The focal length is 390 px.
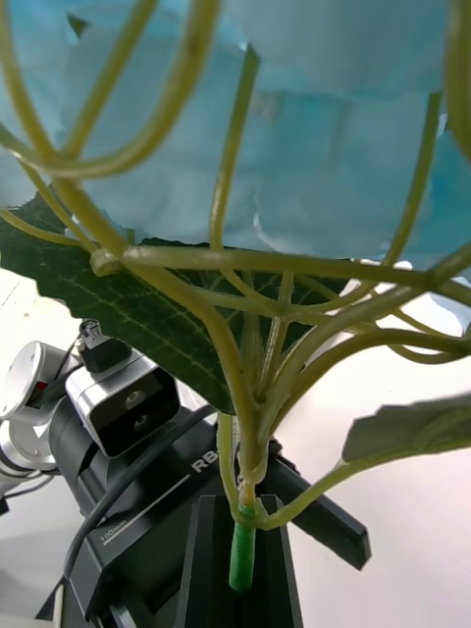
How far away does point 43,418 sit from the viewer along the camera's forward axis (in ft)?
0.971

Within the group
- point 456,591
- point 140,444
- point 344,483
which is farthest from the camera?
point 344,483

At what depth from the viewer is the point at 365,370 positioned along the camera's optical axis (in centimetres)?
52.7

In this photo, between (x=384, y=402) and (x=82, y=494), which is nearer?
(x=82, y=494)

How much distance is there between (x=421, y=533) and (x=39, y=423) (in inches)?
14.39

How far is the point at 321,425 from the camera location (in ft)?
1.781

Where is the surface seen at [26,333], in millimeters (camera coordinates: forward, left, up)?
(1865, 989, -87)

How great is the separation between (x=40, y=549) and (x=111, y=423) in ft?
10.127

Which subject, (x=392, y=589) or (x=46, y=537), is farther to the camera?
(x=46, y=537)

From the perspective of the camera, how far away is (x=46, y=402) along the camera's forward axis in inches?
11.36

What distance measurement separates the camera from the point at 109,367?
179 millimetres

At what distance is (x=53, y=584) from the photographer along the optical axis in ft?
8.768

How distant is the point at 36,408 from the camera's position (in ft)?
0.947

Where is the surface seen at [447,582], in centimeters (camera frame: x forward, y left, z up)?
(33.5, -19.1, -23.5)

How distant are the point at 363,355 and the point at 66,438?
41.7 centimetres

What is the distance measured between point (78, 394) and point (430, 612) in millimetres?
370

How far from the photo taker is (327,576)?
1.395 feet

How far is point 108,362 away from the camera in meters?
0.177

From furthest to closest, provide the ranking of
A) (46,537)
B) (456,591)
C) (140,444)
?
(46,537)
(456,591)
(140,444)

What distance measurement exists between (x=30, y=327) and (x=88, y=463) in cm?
186.3

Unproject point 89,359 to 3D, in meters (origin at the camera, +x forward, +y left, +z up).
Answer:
(0.172, 0.063, -0.020)

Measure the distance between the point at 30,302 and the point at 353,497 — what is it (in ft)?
5.901

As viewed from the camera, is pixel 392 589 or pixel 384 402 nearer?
pixel 392 589
